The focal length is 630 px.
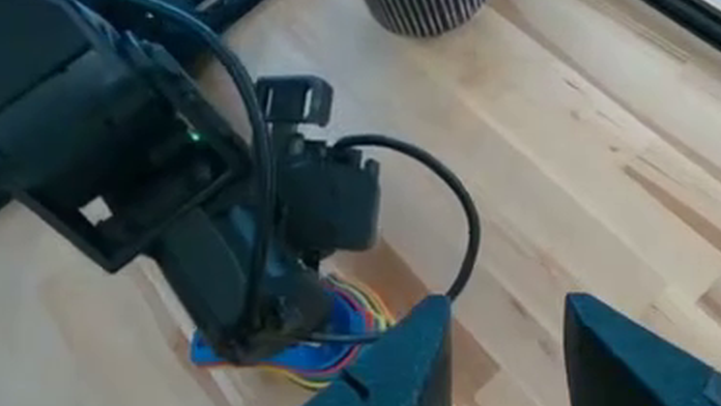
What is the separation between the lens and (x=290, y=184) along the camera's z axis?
1.231 feet

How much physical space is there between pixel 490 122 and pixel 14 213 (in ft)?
1.56

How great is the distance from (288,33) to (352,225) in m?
0.34

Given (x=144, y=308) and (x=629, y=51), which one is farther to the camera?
(x=144, y=308)

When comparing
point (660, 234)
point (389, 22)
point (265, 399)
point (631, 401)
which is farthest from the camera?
point (389, 22)

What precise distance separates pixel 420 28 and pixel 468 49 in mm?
50

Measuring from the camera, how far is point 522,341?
0.46 meters

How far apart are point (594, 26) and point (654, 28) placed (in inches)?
2.08

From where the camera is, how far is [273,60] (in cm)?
64.9

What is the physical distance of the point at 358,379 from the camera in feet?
0.24

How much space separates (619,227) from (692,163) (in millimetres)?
81

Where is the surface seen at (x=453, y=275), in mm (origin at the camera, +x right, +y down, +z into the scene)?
(75, 58, 496)

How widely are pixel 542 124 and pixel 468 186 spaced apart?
84mm

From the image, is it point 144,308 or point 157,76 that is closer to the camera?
point 157,76

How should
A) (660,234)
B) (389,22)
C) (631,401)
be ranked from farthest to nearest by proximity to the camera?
(389,22) > (660,234) > (631,401)

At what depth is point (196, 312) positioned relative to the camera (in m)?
0.29

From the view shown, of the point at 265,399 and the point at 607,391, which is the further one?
the point at 265,399

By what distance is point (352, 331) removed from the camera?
1.473 ft

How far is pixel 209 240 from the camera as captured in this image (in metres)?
0.29

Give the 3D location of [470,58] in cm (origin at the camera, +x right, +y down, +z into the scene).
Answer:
(10.4, -13.4, 57.6)

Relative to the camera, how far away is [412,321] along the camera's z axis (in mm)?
91

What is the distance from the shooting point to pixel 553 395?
17.11 inches

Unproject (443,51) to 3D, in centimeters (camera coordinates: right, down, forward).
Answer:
(8.0, -14.3, 58.9)
